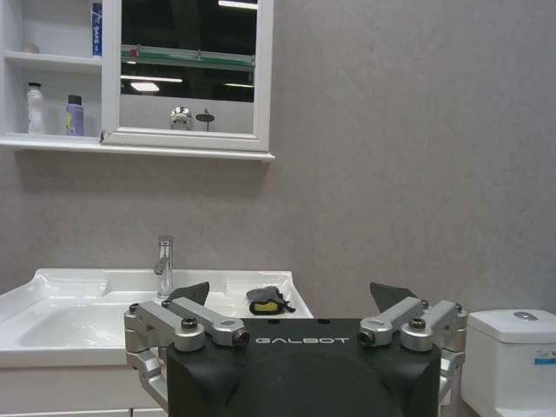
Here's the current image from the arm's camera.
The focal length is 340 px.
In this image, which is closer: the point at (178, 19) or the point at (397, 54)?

The point at (178, 19).

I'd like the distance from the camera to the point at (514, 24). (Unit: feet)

4.0ft.

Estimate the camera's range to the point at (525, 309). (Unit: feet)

4.3ft.

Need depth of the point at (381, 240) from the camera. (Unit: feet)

4.0ft.

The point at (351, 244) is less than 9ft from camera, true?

Yes.

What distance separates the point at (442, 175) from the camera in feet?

4.0ft.

